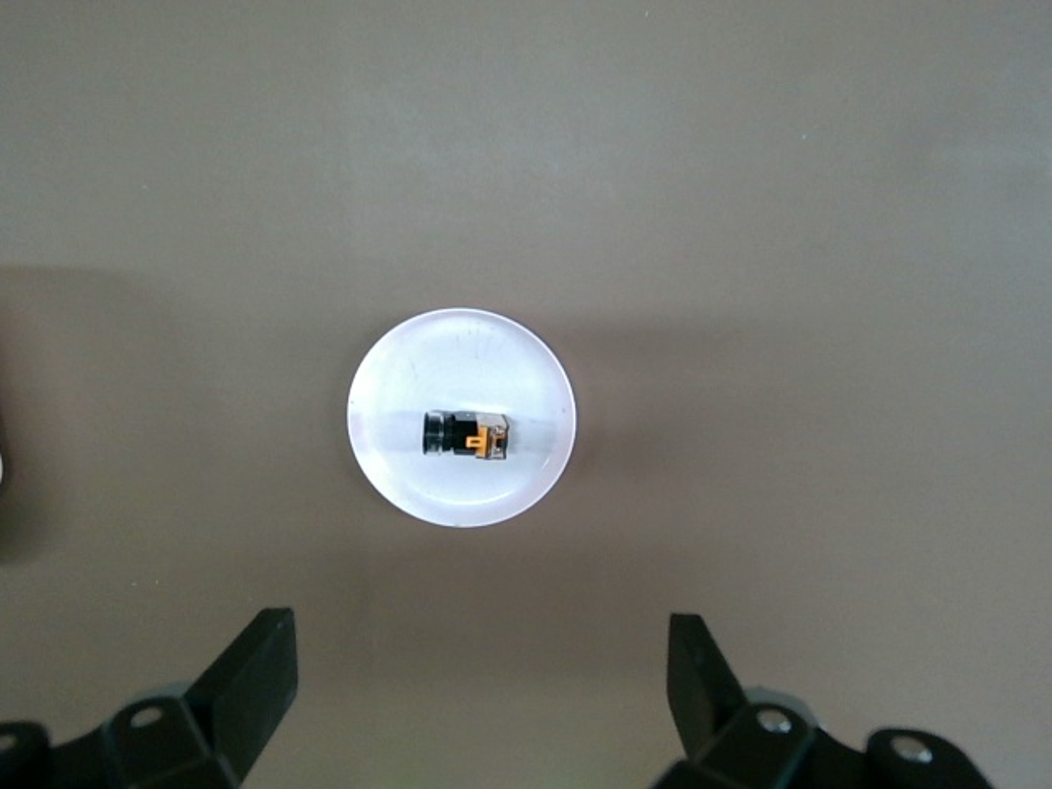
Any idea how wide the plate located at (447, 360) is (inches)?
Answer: 7.3 in.
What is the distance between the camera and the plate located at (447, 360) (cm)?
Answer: 52.1 cm.
